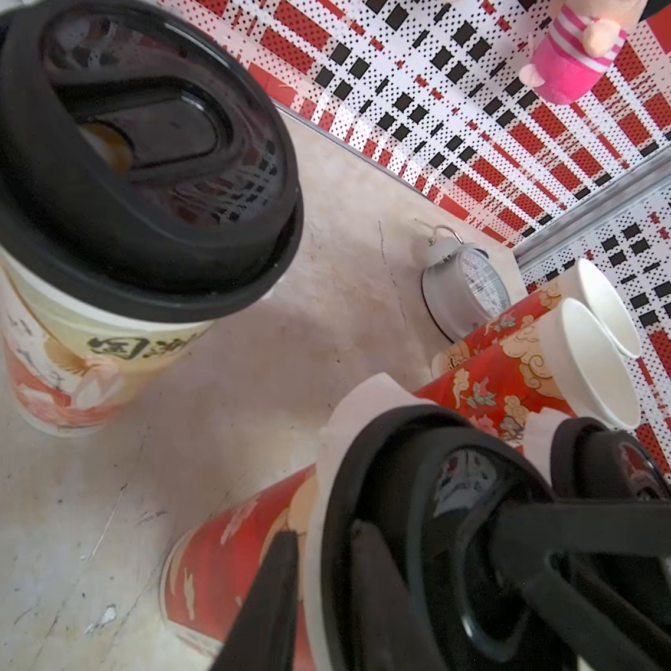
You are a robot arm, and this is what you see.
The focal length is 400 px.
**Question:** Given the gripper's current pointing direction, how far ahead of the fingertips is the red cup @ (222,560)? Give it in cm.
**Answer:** About 3.5 centimetres along the axis.

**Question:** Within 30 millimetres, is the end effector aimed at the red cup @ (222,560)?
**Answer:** no

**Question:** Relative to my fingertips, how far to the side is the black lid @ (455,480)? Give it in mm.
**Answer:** From here, 34 millimetres right.

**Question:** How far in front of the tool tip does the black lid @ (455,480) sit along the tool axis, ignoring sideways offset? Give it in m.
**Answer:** That'd be 0.011 metres.

